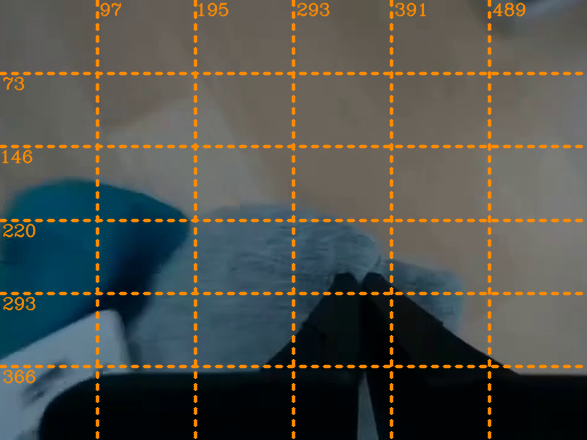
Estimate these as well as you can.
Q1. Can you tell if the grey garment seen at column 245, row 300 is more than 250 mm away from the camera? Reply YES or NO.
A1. NO

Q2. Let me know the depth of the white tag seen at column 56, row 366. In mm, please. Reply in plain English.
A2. It's about 115 mm away.

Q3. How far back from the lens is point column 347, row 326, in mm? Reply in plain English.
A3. Estimated at 73 mm.

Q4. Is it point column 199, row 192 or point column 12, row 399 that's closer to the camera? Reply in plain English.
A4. Point column 12, row 399 is the nearer one.

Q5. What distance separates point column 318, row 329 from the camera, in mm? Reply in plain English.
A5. Depth: 72 mm.

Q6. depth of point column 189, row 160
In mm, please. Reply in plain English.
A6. It's roughly 160 mm from the lens.

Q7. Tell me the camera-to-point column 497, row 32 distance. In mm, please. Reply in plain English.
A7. 176 mm.

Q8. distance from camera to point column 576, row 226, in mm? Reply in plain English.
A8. 164 mm or so.

